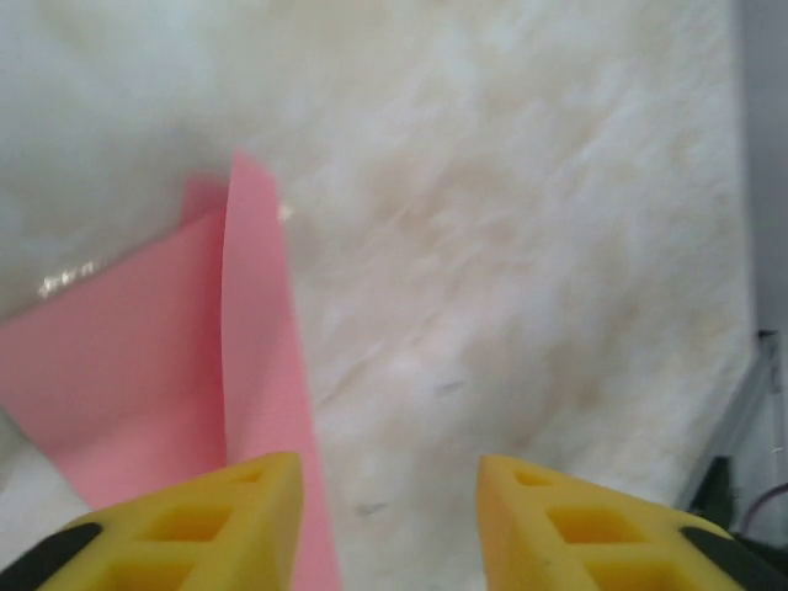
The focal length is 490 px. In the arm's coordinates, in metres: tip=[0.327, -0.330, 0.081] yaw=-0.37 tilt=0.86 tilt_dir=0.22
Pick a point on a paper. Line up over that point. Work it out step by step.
Paper: pixel (156, 374)
Spot straight below the gripper: (246, 419)
Offset right in the image ≈ -0.023 m
Offset up in the image ≈ 0.015 m
Image right, in the arm's axes = (cos(yaw), sin(yaw)) = (cos(-0.37), sin(-0.37)) = (0.932, -0.362)
Image up, in the arm's axes = (-sin(yaw), cos(yaw)) = (0.362, 0.932)
Move = offset right × image right + offset up × image up = -0.023 × (0.932, -0.362) + 0.015 × (0.362, 0.932) = (-0.016, 0.022) m
New position = tip + move = (0.327, -0.330) + (-0.016, 0.022) = (0.311, -0.308) m
Length of the move = √((-0.016)² + 0.022²) = 0.027 m
Lined up already (within 0.02 m)? 0.027 ≥ 0.02, so no
